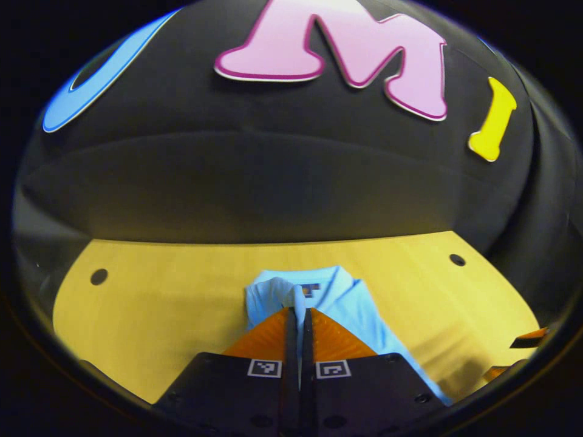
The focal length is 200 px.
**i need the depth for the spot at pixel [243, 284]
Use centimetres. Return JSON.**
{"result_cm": 28.1}

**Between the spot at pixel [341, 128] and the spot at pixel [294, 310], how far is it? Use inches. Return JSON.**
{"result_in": 8.9}

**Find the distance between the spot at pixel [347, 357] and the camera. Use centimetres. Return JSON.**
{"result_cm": 6.7}

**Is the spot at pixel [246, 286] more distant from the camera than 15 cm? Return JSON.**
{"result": true}

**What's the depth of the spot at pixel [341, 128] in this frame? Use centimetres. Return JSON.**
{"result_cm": 21.0}

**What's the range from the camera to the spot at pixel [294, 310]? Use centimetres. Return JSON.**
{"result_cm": 12.7}

